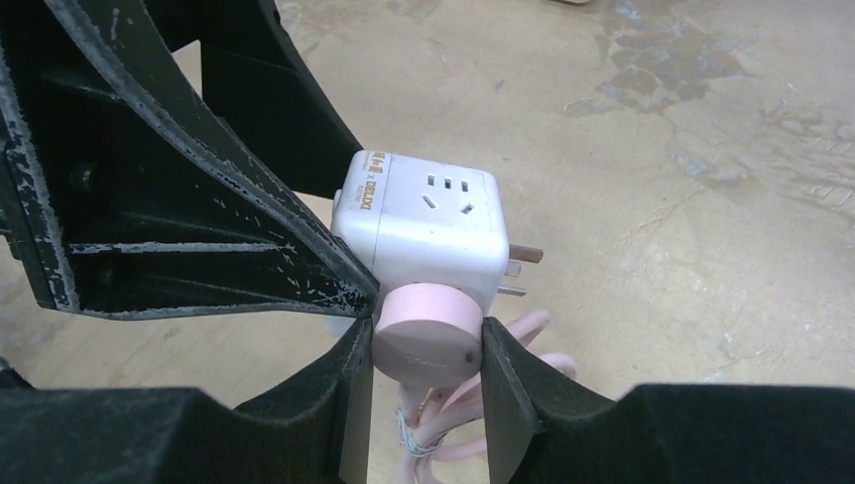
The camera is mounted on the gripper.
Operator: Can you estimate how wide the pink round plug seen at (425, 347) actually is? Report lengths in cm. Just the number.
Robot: 3.1
